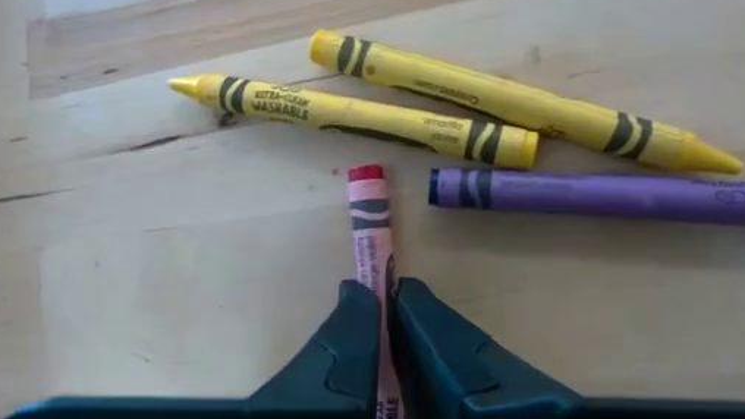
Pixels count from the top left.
Prompt: The length of the yellow crayon located at x=613, y=132 is what?
Response: 3.3 in

Prompt: For this image, determine the depth of the yellow crayon located at x=613, y=132.
Response: 3.4 in

Prompt: Let me check the distance from the yellow crayon located at x=613, y=132 to the purple crayon located at x=626, y=197.
Response: 0.5 in

